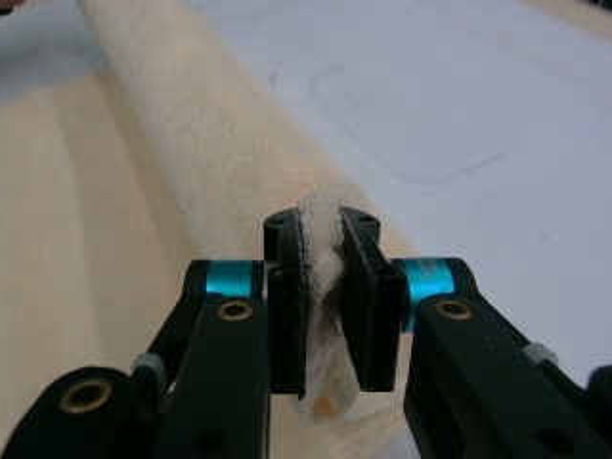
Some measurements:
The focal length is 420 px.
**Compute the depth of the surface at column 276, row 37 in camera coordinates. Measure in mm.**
378 millimetres

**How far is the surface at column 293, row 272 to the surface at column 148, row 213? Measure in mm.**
195 millimetres

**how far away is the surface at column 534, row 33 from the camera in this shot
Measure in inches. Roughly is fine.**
14 inches

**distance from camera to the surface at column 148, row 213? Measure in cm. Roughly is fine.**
25 centimetres

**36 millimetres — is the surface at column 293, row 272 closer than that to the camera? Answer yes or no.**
no

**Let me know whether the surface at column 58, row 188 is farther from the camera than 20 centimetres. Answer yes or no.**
yes

